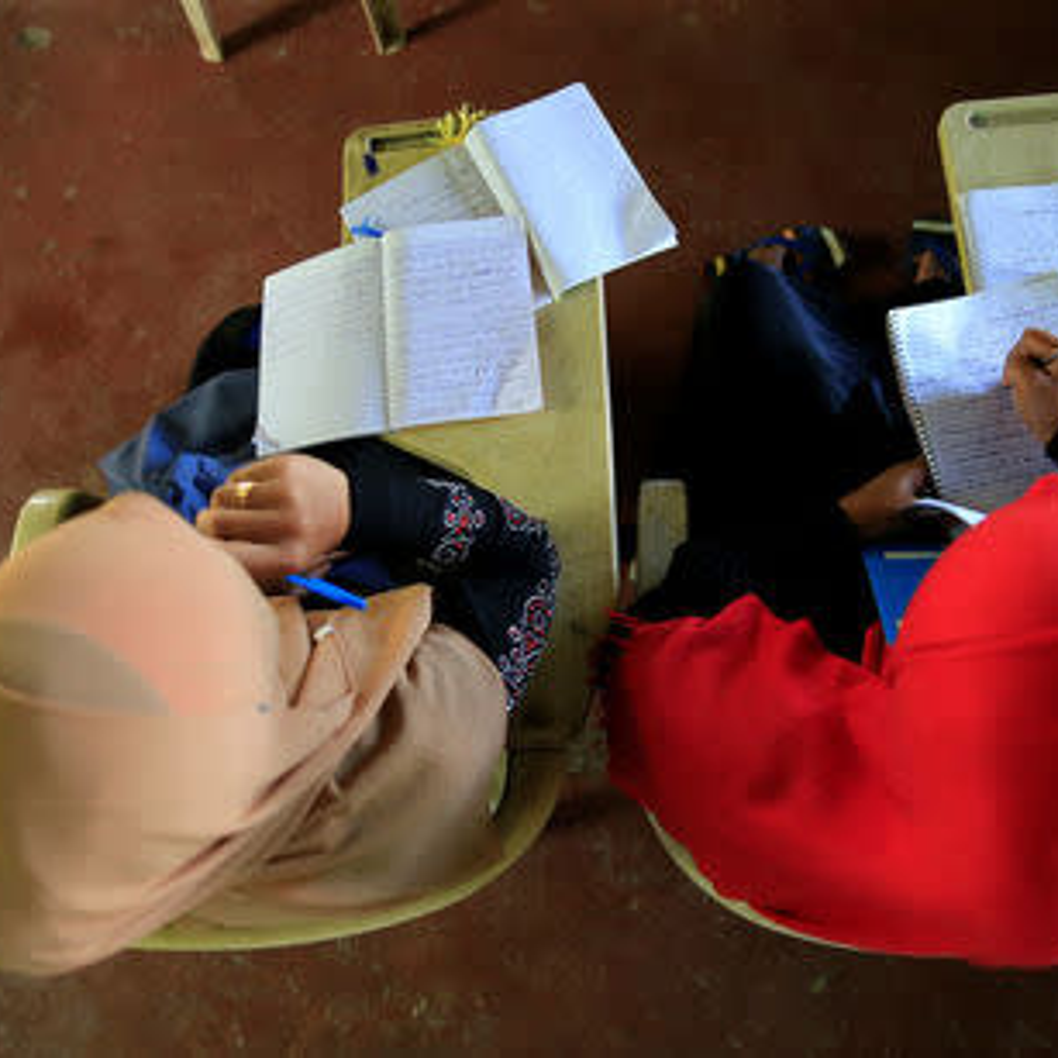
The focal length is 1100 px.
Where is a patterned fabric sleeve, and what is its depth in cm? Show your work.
Location: (456, 549)
Edge pixels: (339, 442), (546, 642)
Span in the image = √((546 − 339)² + (642 − 442)²) = 288 px
Actual span ≈ 24.0 cm
Depth = focal length × actual span / span in the image = 1100 × 24.0 / 288 = 91.7 cm
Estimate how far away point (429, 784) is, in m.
0.781
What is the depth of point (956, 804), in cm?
67.5
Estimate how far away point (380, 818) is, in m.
0.765
